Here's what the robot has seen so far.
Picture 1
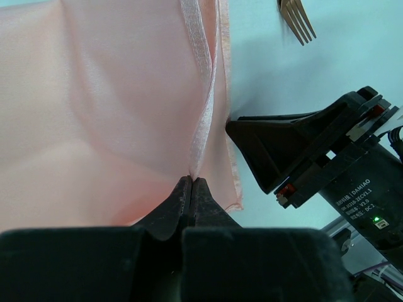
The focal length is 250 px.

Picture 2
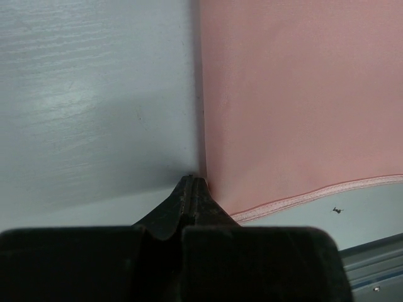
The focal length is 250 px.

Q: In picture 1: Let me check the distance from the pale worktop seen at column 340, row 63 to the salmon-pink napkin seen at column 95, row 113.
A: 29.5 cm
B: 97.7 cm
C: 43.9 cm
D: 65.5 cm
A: A
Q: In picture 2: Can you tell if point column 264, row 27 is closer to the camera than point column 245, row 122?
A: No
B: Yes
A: B
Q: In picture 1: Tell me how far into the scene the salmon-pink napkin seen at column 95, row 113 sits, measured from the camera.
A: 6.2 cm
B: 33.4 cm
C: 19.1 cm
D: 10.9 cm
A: C
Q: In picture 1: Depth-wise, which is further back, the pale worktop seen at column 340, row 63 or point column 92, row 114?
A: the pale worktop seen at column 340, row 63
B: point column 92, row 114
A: A
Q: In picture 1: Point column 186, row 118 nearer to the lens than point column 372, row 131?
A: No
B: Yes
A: A
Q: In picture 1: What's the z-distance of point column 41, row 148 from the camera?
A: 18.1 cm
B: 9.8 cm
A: A
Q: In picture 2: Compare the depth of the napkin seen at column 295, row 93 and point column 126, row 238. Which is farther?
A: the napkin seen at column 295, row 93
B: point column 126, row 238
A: A
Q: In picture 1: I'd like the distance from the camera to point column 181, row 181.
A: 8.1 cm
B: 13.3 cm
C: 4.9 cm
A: B
